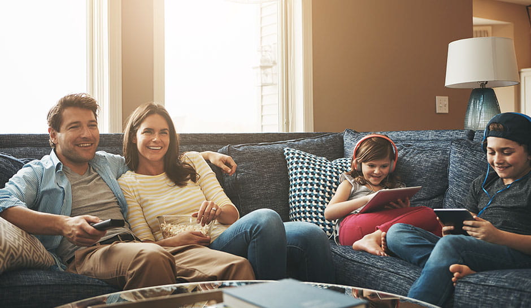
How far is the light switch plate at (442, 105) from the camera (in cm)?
384.4
